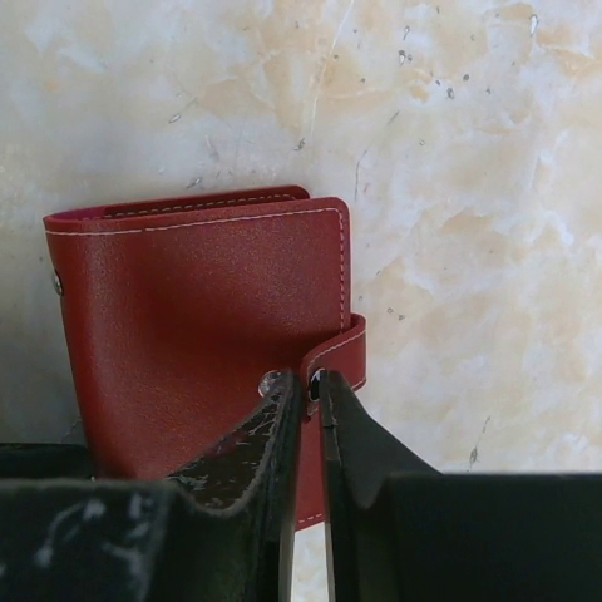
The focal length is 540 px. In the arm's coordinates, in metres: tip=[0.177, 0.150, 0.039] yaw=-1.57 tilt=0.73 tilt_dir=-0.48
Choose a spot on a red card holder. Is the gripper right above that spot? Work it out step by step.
Red card holder: at (206, 281)
Spot straight below the gripper: (296, 364)
Gap right in the image ≈ -0.025 m
Gap up in the image ≈ 0.027 m
Image right, in the arm's axes = (cos(yaw), sin(yaw)) = (cos(-1.57), sin(-1.57)) = (0.001, -1.000)
Image up, in the arm's axes = (-sin(yaw), cos(yaw)) = (1.000, 0.001)
Move = gap right × image right + gap up × image up = -0.025 × (0.001, -1.000) + 0.027 × (1.000, 0.001) = (0.027, 0.025) m
Target = tip + move = (0.177, 0.150) + (0.027, 0.025) = (0.204, 0.175) m
Distance to move = √(0.027² + 0.025²) = 0.037 m
Lined up (within 0.02 m)? 0.037 ≥ 0.02, so no
